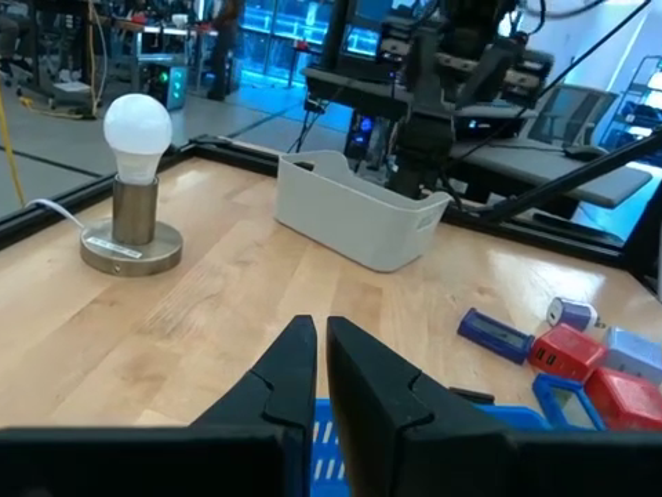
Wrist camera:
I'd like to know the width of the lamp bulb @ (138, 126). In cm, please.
5.6

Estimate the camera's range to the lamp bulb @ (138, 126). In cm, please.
38.0

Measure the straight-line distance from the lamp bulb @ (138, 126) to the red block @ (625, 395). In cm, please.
44.7

